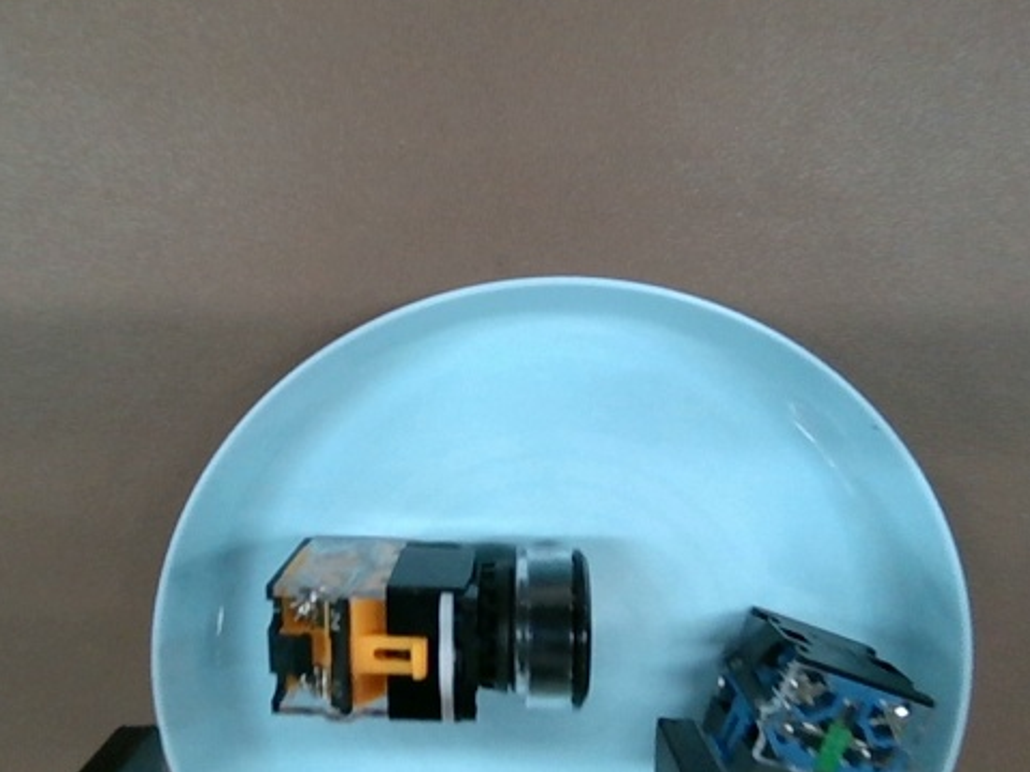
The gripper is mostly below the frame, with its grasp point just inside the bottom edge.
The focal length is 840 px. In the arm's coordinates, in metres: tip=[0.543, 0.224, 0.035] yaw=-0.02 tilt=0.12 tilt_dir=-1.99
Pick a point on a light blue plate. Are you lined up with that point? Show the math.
Light blue plate: pixel (620, 420)
Spot straight below the gripper: (420, 710)
Error right in the image ≈ 0.045 m
Error up in the image ≈ 0.055 m
Image right, in the arm's axes = (cos(yaw), sin(yaw)) = (cos(-0.02), sin(-0.02)) = (1.000, -0.020)
Image up, in the arm's axes = (-sin(yaw), cos(yaw)) = (0.020, 1.000)
Move = error right * image right + error up * image up = 0.045 * (1.000, -0.020) + 0.055 * (0.020, 1.000) = (0.046, 0.054) m
Target = tip + move = (0.543, 0.224) + (0.046, 0.054) = (0.589, 0.278) m
Distance to move = sqrt(0.046^2 + 0.054^2) = 0.071 m
Lined up (within 0.02 m)? 0.071 >= 0.02, so no
